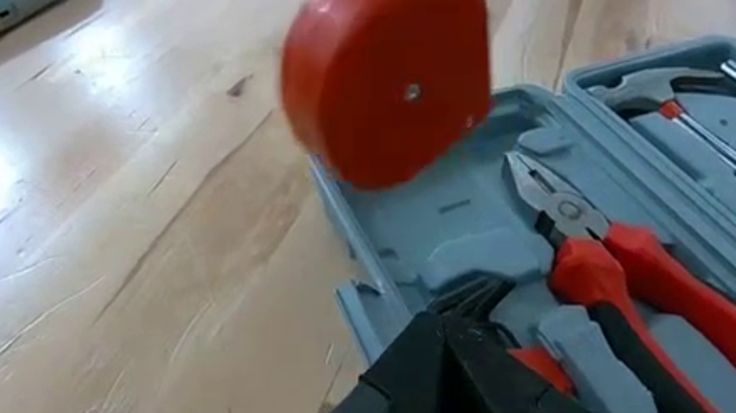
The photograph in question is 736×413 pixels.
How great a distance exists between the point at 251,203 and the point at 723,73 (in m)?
0.251

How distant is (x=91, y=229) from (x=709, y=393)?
24.8cm

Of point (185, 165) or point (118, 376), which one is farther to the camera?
point (185, 165)

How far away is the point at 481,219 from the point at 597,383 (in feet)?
0.294

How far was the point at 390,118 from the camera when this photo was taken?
0.514ft

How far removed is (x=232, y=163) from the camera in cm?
27.9

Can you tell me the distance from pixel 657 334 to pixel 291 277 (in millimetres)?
140

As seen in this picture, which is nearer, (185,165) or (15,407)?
(15,407)

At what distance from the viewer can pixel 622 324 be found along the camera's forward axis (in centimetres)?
16.8

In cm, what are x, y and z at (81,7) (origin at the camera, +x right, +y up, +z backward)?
(-19.5, 13.5, -38.4)

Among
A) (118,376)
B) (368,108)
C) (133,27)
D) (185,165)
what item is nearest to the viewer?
(368,108)

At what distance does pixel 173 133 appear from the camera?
0.965 feet

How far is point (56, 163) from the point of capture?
0.274 m

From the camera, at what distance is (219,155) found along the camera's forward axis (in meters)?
0.283

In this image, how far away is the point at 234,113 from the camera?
0.308m

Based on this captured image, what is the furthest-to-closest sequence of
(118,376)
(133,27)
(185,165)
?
(133,27) → (185,165) → (118,376)

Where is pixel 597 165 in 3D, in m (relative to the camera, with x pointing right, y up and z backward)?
(0.099, 0.018, -0.234)

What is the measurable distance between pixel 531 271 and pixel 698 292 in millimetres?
56

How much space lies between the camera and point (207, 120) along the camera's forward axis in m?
0.303

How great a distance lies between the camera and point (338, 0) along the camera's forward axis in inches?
5.59

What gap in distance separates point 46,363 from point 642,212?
0.770 ft

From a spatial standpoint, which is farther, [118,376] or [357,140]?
[118,376]

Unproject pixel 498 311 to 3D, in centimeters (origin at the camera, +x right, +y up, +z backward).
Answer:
(4.6, -3.7, -18.8)
